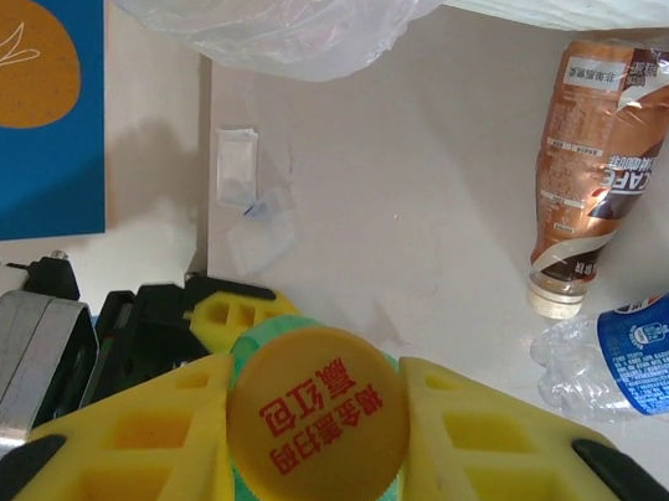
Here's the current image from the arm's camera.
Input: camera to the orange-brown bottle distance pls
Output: 24.0 cm
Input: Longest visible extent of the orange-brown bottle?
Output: 16.0 cm
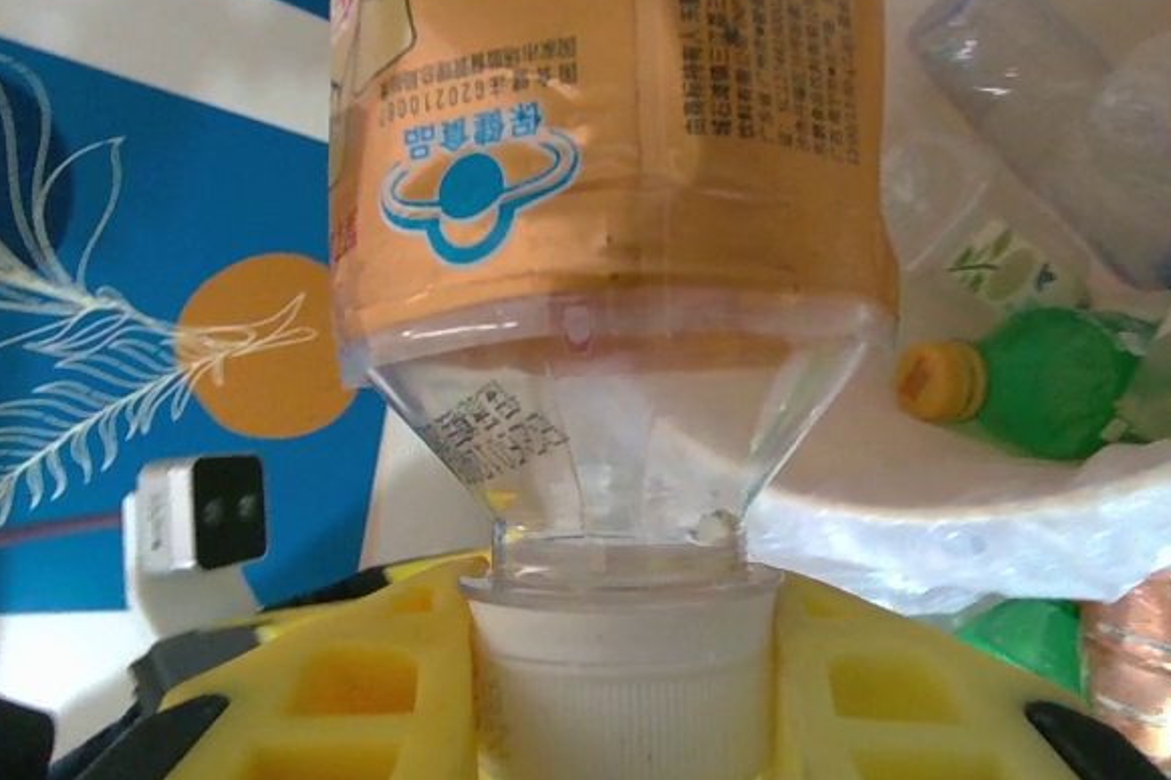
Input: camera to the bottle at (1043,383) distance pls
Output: 29.2 cm
